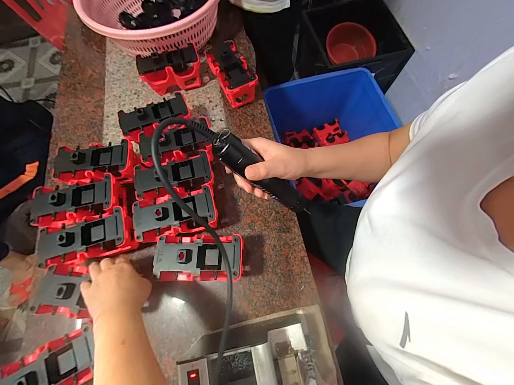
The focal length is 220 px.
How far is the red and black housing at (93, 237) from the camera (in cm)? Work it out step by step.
Edges: (35, 255), (132, 225)
Physical size parallel to the image plane ≈ 19.0 cm
Apparent size = √((132 − 35)² + (255 − 225)²) = 102 px
Depth = focal length × physical size / apparent size = 220 × 19.0 / 102 = 41.0 cm
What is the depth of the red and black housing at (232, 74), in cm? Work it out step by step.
Edges: (217, 42), (250, 103)
Physical size parallel to the image plane ≈ 18.0 cm
Apparent size = √((250 − 217)² + (103 − 42)²) = 69 px
Depth = focal length × physical size / apparent size = 220 × 18.0 / 69 = 57.4 cm
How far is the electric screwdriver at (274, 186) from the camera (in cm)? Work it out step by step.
Edges: (215, 139), (307, 211)
Physical size parallel to the image plane ≈ 17.4 cm
Apparent size = √((307 − 215)² + (211 − 139)²) = 117 px
Depth = focal length × physical size / apparent size = 220 × 17.4 / 117 = 32.7 cm
